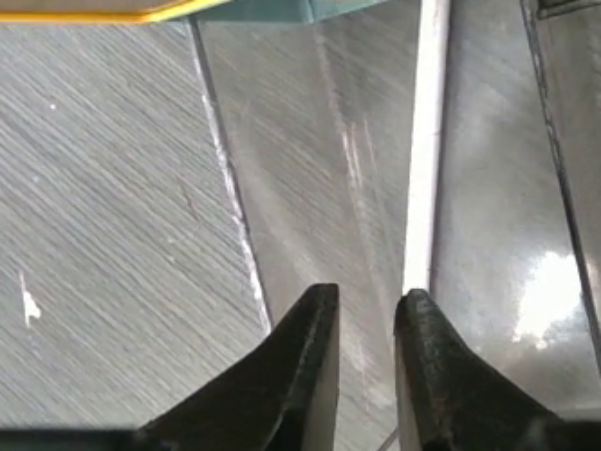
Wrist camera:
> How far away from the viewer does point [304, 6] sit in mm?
About 229 mm
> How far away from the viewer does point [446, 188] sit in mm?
About 229 mm
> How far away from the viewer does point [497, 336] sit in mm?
About 230 mm
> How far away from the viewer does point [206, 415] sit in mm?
About 86 mm
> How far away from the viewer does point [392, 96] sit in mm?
About 232 mm
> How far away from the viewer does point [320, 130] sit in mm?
About 245 mm
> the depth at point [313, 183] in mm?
About 251 mm
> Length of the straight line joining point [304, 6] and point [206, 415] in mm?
About 167 mm
